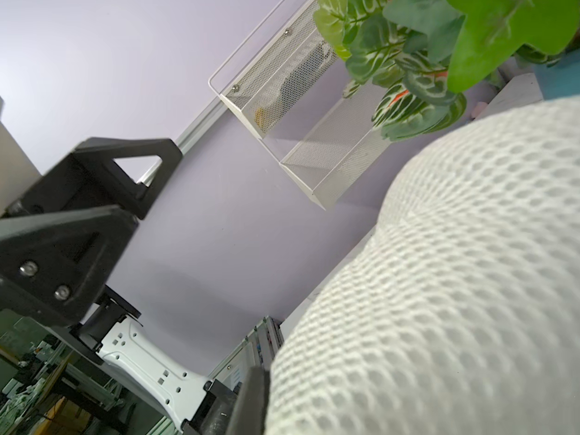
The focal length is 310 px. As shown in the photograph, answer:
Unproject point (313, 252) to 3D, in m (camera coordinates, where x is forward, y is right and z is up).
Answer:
(0.731, 0.050, -0.073)

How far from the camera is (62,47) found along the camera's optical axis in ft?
1.717

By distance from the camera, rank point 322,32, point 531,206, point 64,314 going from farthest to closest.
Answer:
1. point 322,32
2. point 64,314
3. point 531,206

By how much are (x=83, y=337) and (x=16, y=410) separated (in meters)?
3.265

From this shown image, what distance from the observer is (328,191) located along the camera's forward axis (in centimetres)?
54.2

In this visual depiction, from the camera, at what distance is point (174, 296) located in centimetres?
68.6

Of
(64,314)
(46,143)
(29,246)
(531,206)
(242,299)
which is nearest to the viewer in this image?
(531,206)

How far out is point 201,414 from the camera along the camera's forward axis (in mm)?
393

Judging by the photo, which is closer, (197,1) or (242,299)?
(197,1)

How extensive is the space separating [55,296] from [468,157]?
0.653ft

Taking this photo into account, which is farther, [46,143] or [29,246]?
[46,143]

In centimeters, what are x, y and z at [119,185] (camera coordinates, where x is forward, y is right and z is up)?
(21.9, -12.5, 2.2)

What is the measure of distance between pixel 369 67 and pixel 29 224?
250 mm

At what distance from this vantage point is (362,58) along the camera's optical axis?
0.799 feet

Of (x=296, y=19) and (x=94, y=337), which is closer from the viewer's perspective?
(x=94, y=337)

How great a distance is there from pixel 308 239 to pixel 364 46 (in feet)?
1.671

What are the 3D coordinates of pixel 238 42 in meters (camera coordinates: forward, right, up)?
(0.586, -0.102, 0.316)

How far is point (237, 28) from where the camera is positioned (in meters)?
0.580

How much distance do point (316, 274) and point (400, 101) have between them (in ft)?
1.682

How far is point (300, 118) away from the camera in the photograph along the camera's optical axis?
2.086ft

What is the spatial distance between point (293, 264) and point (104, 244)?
58.0cm

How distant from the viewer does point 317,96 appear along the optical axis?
2.071 feet

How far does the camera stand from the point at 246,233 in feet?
2.245
